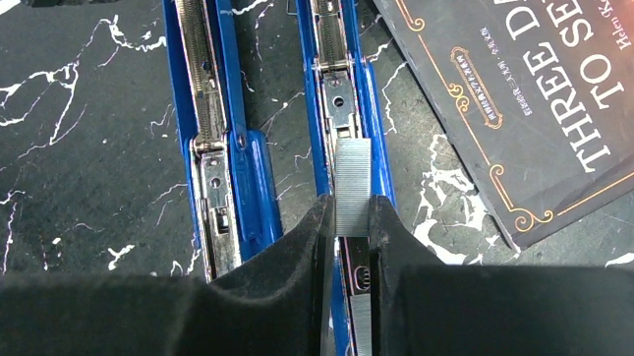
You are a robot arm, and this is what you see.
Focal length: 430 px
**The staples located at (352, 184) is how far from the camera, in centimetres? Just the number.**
15

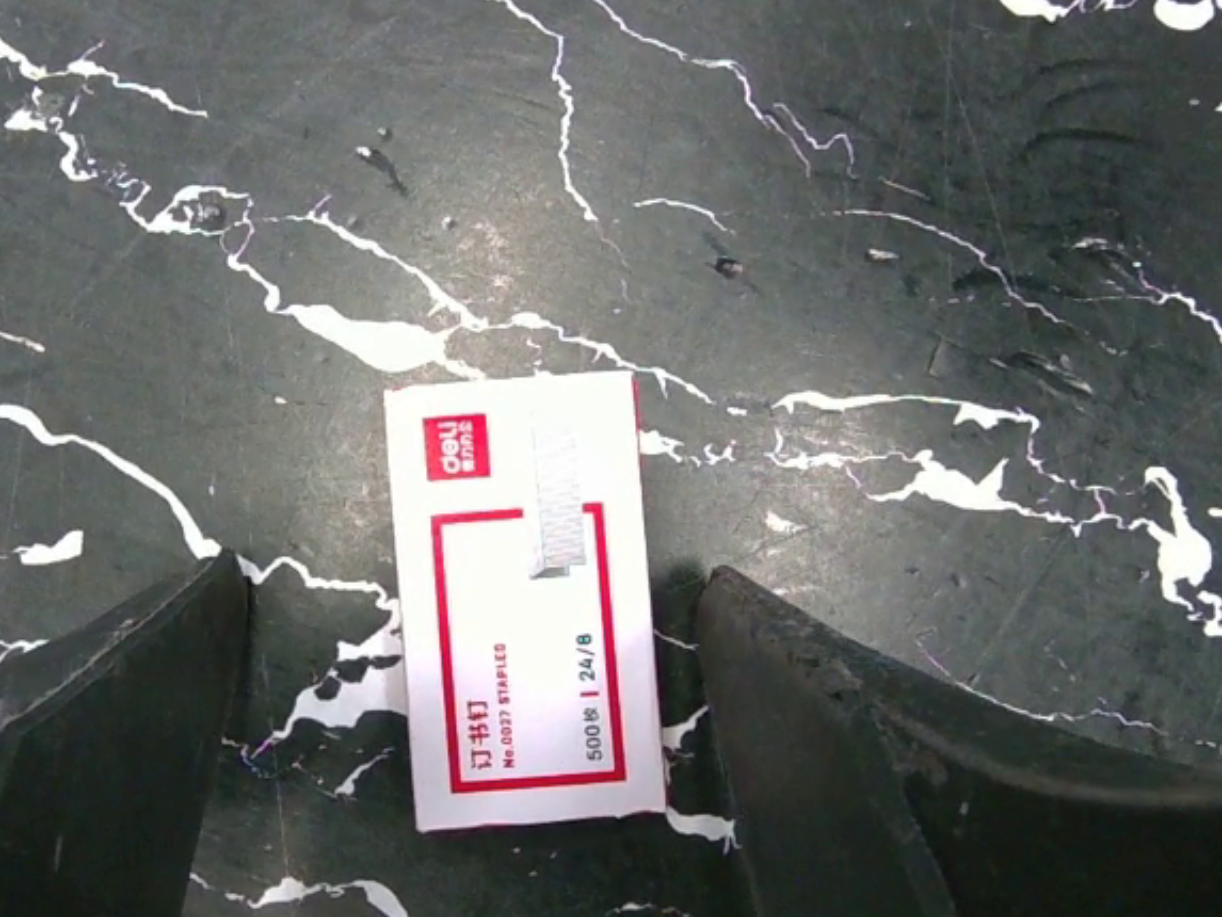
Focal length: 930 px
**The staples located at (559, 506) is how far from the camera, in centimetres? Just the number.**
14

